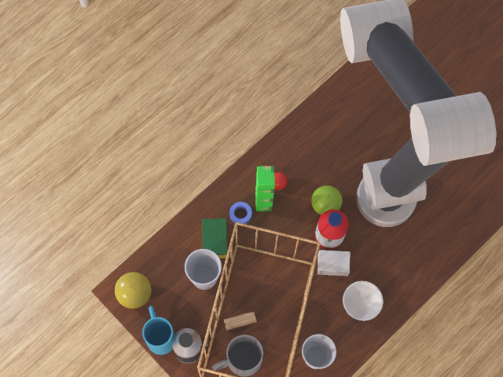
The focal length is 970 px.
Tell me how far into the scene the ball at (280, 181) sits, measured from the camera. Round it. Tell me briefly.
Maybe 7 feet.

How far from the camera would you say point (261, 181) is? Round it. Tell me briefly.
Depth: 7 feet.

The ball at (280, 181) to point (413, 64), how far? Round it. Tell me briefly.
Straight line: 2 feet.

If you measured from the camera, would point (391, 218) or point (413, 64) be closer? Answer in a sentence.
I'd say point (413, 64).

